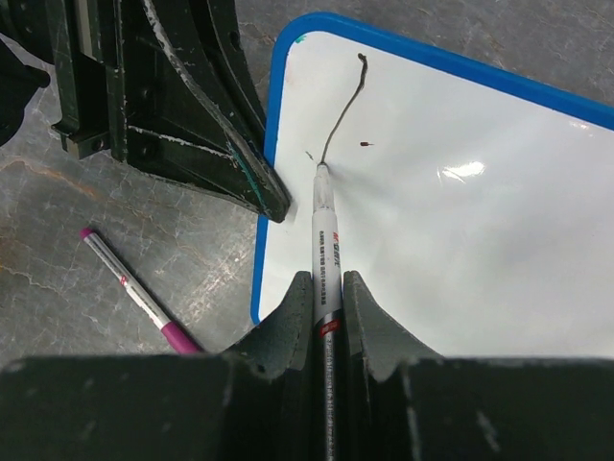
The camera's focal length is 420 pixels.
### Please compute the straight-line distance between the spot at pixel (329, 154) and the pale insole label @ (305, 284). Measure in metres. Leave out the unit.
Pale insole label not visible.

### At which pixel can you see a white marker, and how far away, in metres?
(324, 259), 0.142m

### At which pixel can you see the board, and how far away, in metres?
(526, 240), 0.162m

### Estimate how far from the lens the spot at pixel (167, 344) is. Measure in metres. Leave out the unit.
0.324

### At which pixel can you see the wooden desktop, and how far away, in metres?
Not found.

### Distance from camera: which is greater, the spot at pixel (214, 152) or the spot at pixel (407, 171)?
spot at pixel (214, 152)

